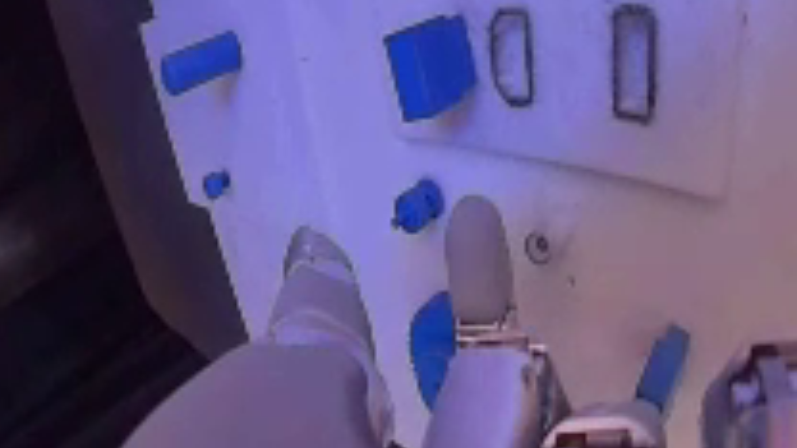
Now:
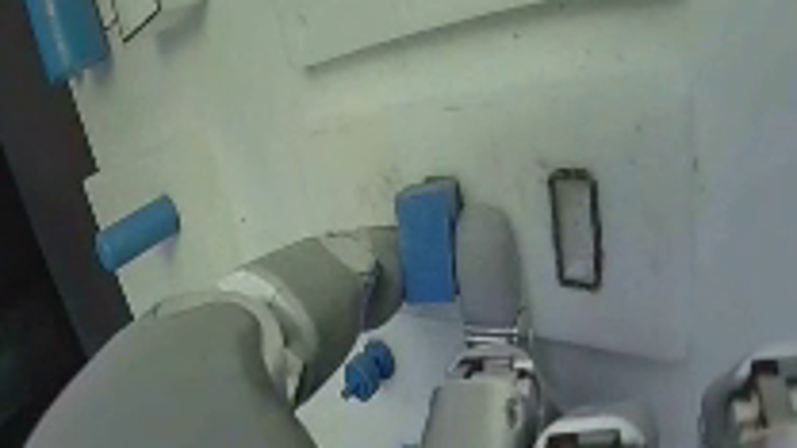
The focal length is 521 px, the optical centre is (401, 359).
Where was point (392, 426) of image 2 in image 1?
[434, 267]
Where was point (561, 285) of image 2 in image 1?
[615, 116]
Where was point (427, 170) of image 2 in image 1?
[499, 3]
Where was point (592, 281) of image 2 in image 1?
[644, 113]
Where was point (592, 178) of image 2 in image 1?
[652, 15]
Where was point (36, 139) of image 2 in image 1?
out of view
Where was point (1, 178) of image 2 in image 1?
[39, 45]
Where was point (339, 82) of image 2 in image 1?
out of view
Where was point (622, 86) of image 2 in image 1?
out of view
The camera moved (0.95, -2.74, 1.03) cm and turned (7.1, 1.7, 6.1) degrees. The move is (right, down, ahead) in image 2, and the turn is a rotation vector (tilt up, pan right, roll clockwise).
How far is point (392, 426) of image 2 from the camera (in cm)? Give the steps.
Match in image 1: (434, 267)
Lens distortion: too large to triangulate
Depth ≈ 22.0 cm
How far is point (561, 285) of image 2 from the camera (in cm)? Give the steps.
Match in image 1: (615, 116)
Lens distortion: too large to triangulate
Depth ≈ 12.5 cm
